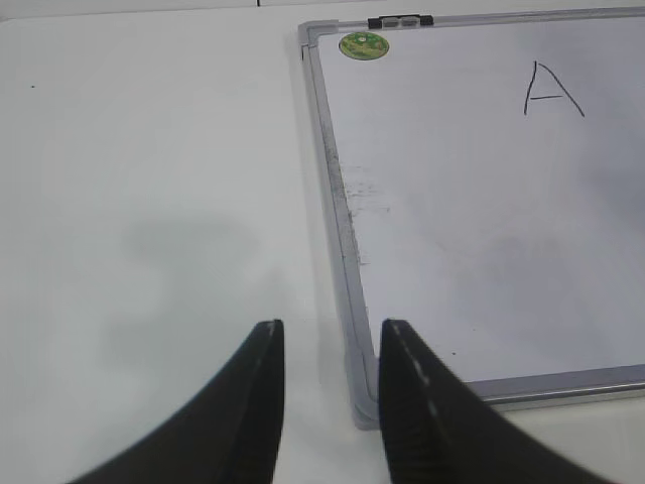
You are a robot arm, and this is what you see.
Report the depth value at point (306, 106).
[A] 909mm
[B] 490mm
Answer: B
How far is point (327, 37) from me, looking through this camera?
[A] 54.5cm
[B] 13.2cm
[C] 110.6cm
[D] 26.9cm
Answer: A
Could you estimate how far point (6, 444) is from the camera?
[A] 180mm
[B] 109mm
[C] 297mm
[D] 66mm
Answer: C
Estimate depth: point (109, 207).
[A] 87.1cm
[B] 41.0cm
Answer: B
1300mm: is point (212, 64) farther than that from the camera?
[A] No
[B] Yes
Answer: A
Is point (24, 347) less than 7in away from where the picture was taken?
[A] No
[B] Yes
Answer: A
